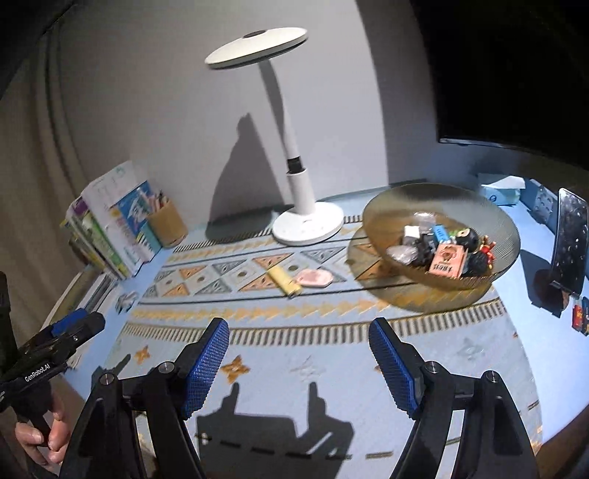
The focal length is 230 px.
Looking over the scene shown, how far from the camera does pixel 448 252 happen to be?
27.5 centimetres

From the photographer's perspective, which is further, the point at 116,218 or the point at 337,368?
the point at 116,218

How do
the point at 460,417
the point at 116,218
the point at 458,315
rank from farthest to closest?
the point at 116,218 > the point at 458,315 > the point at 460,417

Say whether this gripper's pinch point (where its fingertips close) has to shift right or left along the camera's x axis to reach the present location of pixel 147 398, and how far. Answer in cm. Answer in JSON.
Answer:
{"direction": "left", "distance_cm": 5.0}

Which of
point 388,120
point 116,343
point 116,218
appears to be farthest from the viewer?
point 116,218

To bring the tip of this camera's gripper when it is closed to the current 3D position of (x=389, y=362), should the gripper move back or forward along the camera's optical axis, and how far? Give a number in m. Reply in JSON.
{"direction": "back", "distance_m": 0.046}

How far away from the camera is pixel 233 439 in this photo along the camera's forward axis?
191 mm

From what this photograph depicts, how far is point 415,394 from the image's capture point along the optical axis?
6.0 centimetres

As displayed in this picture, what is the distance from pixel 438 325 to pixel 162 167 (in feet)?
2.375

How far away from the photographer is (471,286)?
0.211m

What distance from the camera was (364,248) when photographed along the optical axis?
0.391 meters

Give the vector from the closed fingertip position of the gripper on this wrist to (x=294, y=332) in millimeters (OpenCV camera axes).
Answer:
(-4, 59, 166)

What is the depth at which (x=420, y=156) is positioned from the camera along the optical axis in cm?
44.1

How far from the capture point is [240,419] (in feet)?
0.694

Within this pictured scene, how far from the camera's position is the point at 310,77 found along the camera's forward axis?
0.365 metres

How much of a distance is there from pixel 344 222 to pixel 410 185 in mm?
161

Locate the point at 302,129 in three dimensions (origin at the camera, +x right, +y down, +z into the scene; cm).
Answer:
(1.2, -29.3, 44.6)

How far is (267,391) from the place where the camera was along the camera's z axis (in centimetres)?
23.5

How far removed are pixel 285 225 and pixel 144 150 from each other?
0.484 m

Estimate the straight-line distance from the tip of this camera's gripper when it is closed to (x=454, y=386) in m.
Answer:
0.091

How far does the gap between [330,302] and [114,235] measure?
1.896 feet

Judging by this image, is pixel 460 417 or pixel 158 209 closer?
pixel 460 417

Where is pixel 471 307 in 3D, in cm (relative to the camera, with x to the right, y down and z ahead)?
(23.8, 6.2, 24.0)

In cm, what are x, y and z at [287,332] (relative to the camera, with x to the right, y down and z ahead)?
(-1.3, 9.6, 29.8)

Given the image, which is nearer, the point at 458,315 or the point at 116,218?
the point at 458,315

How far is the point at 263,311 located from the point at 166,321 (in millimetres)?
198

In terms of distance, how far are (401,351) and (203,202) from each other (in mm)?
636
